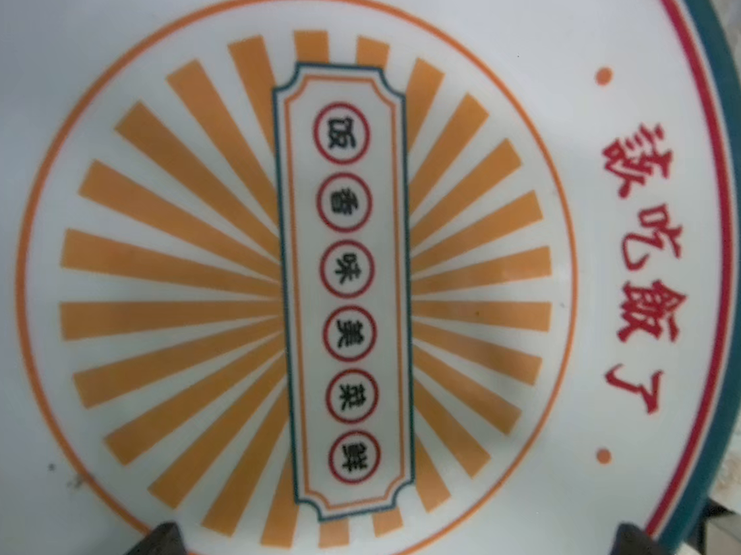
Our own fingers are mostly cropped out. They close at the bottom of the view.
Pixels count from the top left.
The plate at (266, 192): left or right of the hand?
From the hand's current position, the plate at (266, 192) is to the left.

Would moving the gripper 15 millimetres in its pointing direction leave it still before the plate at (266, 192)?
yep

